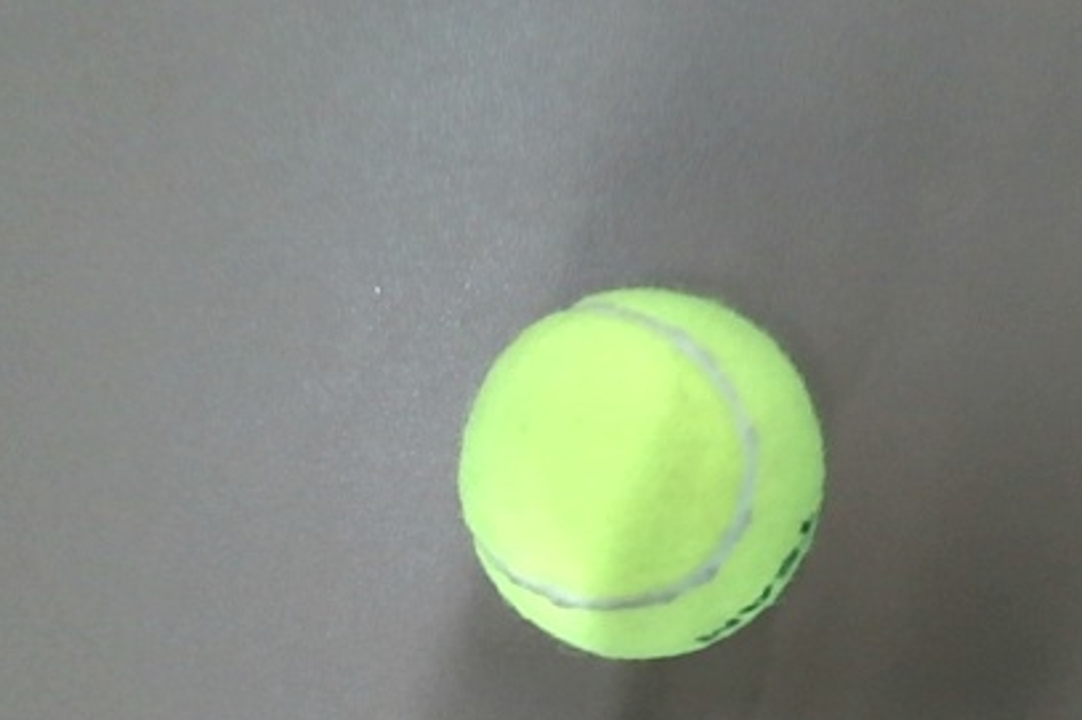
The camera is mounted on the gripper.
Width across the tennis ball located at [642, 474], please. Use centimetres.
6.5cm

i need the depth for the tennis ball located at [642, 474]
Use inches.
6.6in

